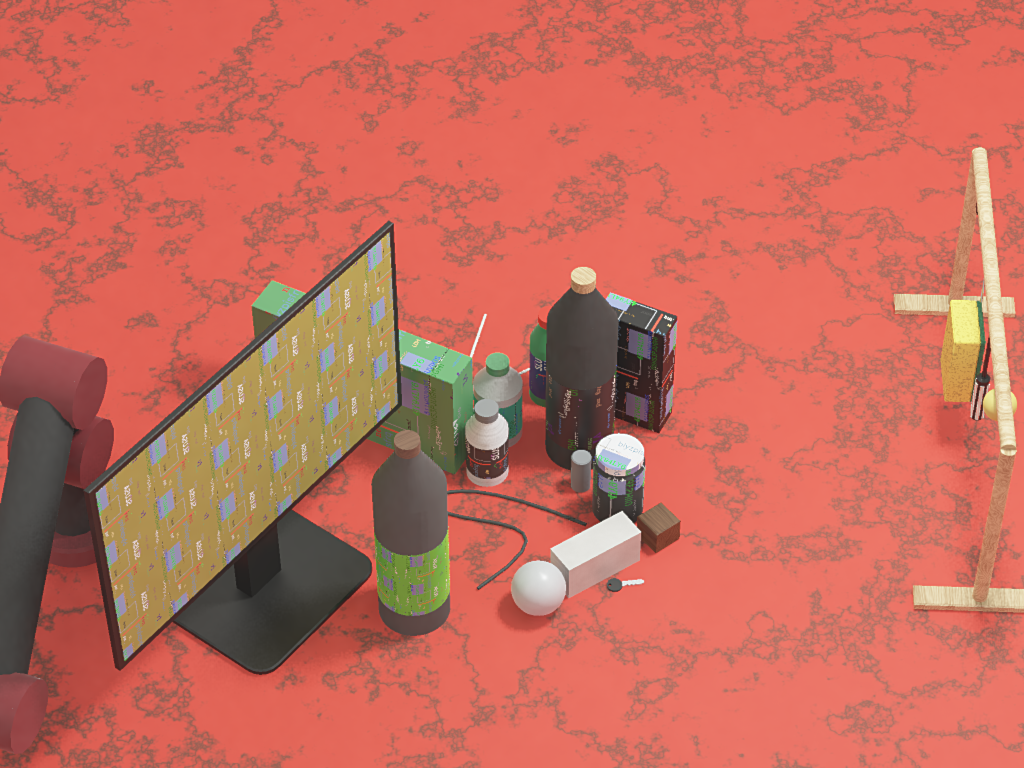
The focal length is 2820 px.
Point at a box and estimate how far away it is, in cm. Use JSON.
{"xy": [644, 363], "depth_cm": 355.2}
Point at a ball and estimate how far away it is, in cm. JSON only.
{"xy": [538, 588], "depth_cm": 339.1}
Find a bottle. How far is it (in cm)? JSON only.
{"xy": [580, 370], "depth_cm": 345.2}
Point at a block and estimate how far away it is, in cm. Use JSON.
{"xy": [597, 553], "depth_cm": 343.2}
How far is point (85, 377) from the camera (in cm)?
329.2
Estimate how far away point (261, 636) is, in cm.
340.5
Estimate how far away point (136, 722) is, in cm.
333.3
